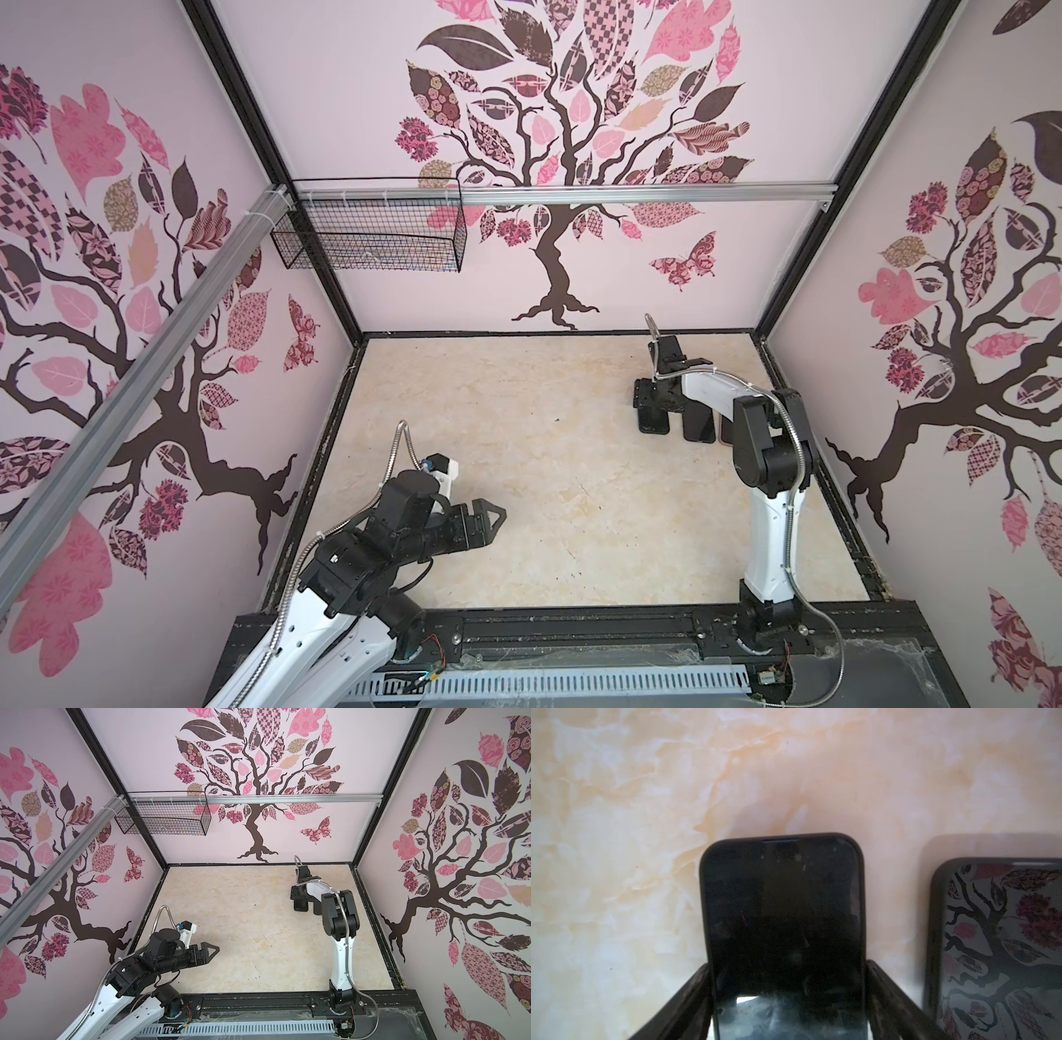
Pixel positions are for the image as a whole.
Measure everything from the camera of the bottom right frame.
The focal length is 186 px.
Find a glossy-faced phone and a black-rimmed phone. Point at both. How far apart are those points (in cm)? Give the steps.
Glossy-faced phone: pixel (786, 930), depth ≈ 8.6 cm
Black-rimmed phone: pixel (783, 909), depth ≈ 8.6 cm
Offset across the image ≈ 0.9 cm
Depth offset = 8.6 - 8.6 = 0.0 cm
Total distance = √(offset across the image² + depth offset²) = √(0.9² + 0.0²) = 0.9 cm
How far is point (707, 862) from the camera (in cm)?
8.4
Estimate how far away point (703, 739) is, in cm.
9.9
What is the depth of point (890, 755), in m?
0.09
